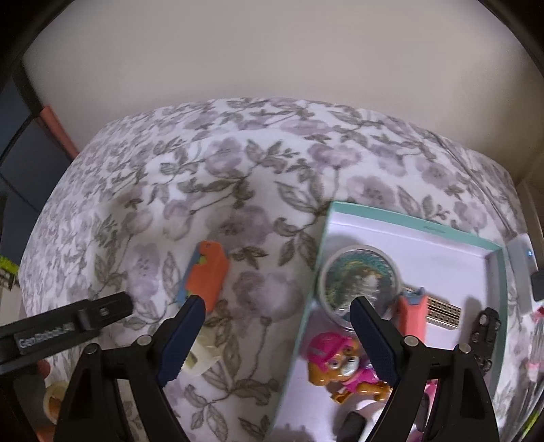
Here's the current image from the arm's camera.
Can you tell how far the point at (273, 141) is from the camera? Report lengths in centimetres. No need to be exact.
Around 28 centimetres.

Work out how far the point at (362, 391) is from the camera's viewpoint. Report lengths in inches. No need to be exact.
About 4 inches.

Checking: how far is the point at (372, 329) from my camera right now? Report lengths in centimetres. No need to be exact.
8 centimetres.

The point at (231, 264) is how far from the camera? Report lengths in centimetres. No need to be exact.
It's about 21 centimetres away.

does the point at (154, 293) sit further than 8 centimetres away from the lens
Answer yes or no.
yes

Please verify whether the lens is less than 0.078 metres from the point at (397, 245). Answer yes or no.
no

